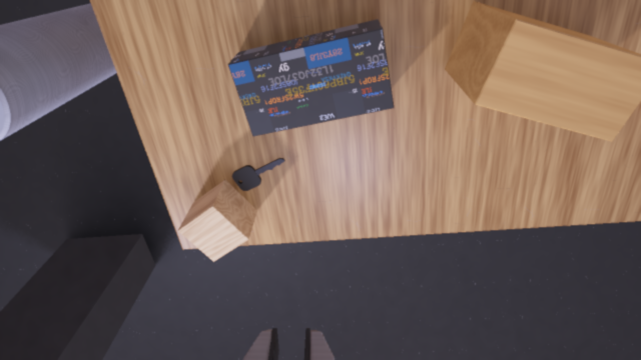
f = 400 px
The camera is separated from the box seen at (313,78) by 0.292 metres.
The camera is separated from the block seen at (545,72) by 0.240 metres.
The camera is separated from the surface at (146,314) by 1.831 metres.
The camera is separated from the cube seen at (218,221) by 0.355 metres.
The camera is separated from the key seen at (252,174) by 0.378 metres.
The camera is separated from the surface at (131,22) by 0.314 metres.
